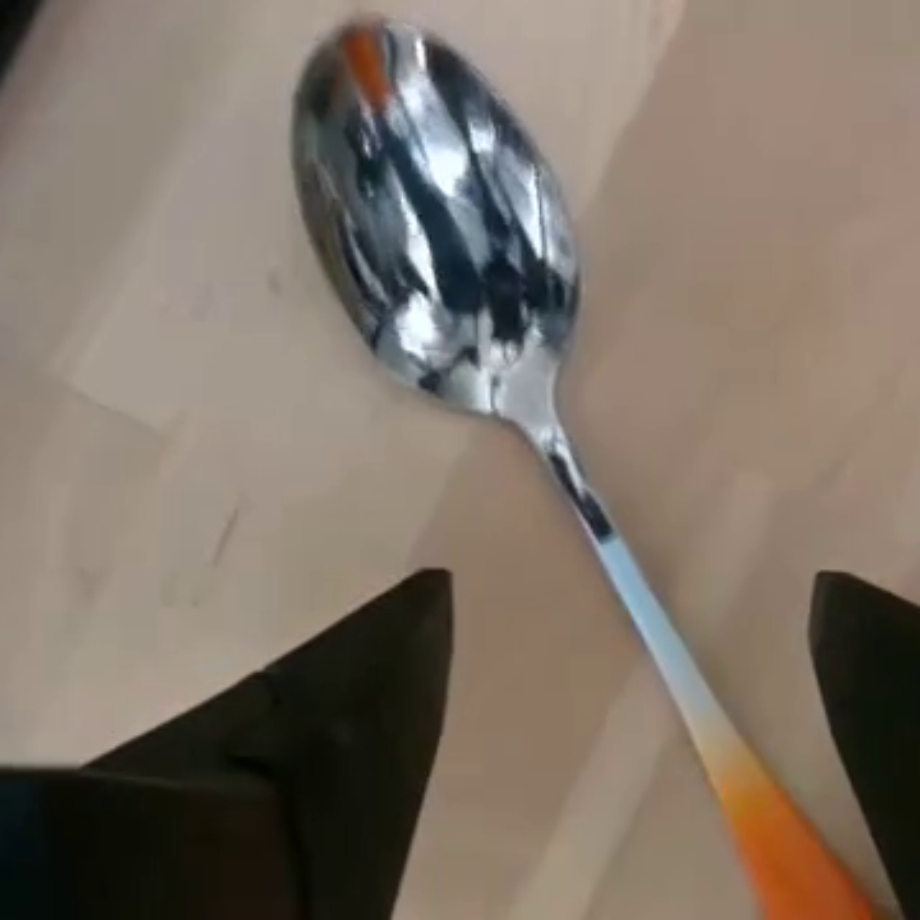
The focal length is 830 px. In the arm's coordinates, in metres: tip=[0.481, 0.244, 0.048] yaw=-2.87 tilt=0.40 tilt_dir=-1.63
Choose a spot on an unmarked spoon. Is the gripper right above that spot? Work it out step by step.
Unmarked spoon: at (448, 244)
Where the gripper would land: (556, 579)
Offset right in the image ≈ -0.020 m
Offset up in the image ≈ 0.053 m
Image right, in the arm's axes = (cos(yaw), sin(yaw)) = (cos(-2.87), sin(-2.87)) = (-0.963, -0.268)
Image up, in the arm's axes = (-sin(yaw), cos(yaw)) = (0.268, -0.963)
Move = offset right × image right + offset up × image up = -0.020 × (-0.963, -0.268) + 0.053 × (0.268, -0.963) = (0.033, -0.046) m
New position = tip + move = (0.481, 0.244) + (0.033, -0.046) = (0.514, 0.198) m
Distance to move = √(0.033² + (-0.046)²) = 0.057 m
Lined up (within 0.02 m)? 0.057 ≥ 0.02, so no
